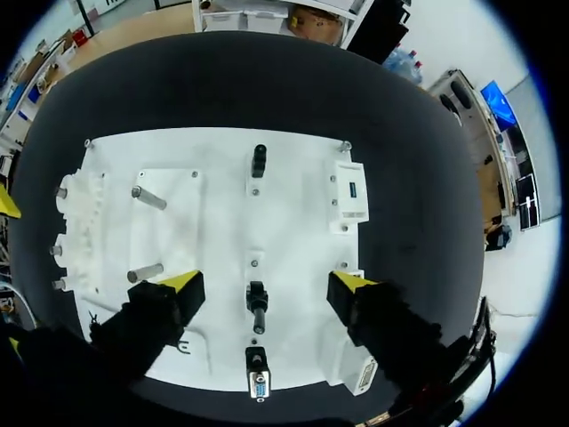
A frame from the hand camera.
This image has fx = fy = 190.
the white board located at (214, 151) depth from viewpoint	15 centimetres
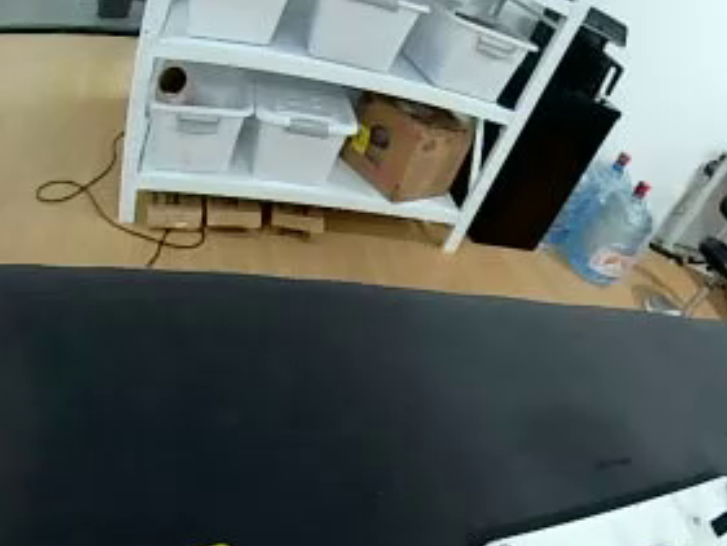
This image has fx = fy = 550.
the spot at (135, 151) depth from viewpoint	133 centimetres
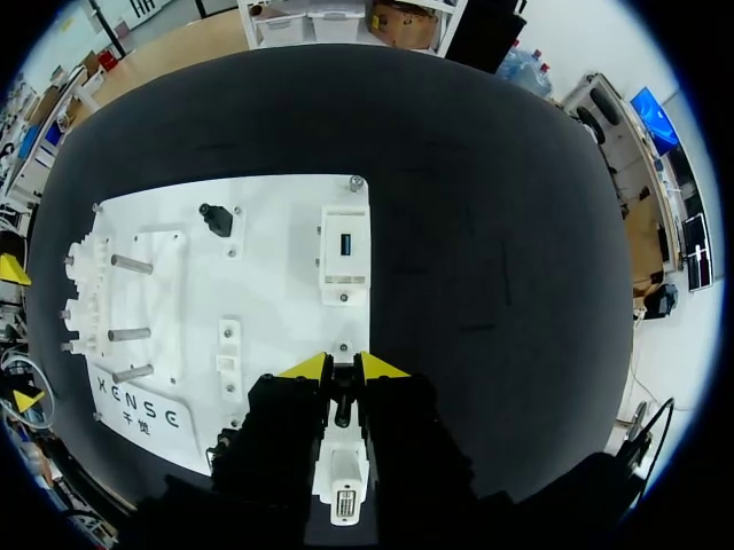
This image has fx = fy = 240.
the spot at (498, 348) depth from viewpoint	16 centimetres
